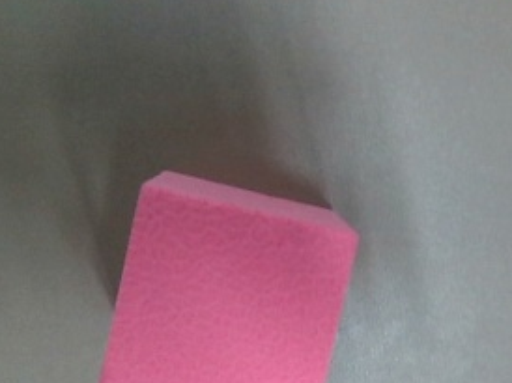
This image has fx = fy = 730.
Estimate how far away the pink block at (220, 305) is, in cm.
19.1
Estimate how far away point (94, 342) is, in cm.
24.2
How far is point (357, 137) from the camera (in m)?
0.246
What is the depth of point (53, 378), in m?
0.242
